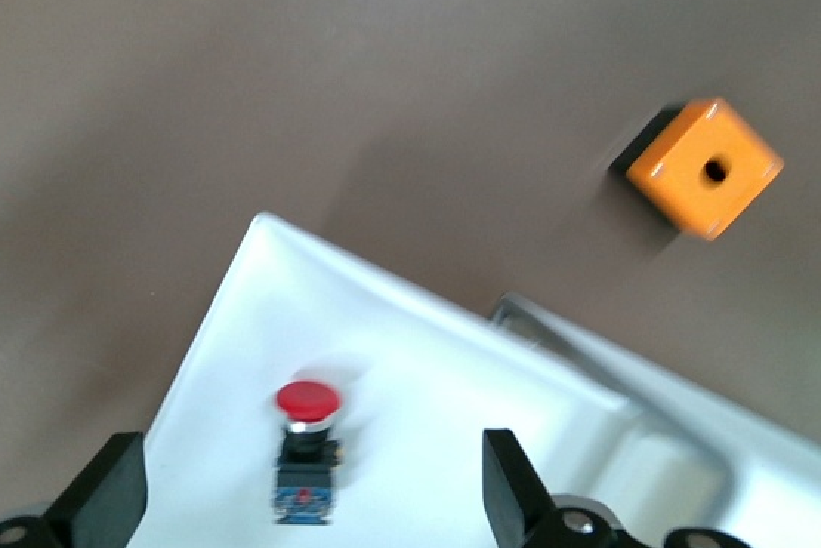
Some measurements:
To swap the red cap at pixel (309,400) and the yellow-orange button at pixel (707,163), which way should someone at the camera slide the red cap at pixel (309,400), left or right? right
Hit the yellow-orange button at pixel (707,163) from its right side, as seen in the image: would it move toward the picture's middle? yes
